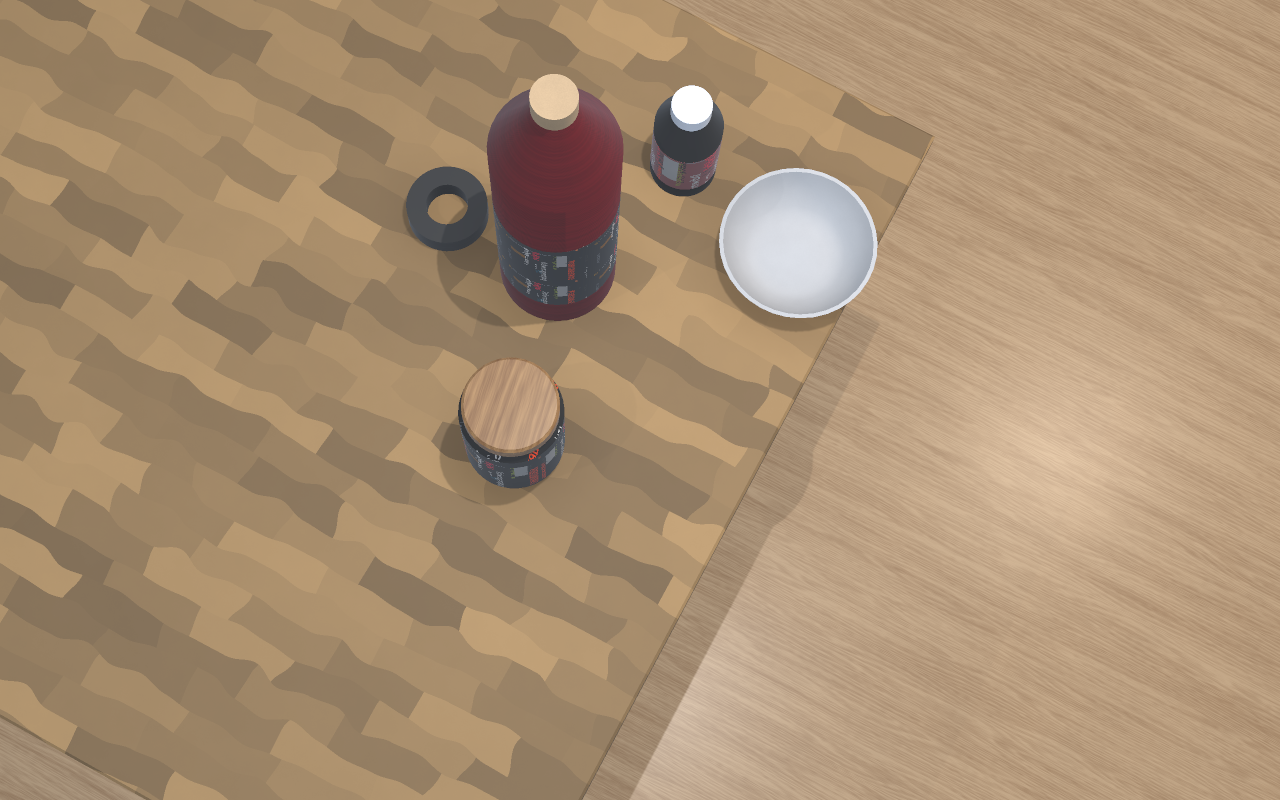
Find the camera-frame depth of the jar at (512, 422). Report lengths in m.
about 1.27m
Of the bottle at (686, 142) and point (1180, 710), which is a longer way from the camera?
point (1180, 710)
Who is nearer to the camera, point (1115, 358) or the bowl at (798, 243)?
the bowl at (798, 243)
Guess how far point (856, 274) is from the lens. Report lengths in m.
about 1.40m
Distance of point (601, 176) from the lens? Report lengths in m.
about 1.17m
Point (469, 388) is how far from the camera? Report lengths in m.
about 1.27m
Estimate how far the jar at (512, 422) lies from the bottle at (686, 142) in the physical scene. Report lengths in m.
about 0.25m
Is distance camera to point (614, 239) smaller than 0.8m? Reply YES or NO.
NO
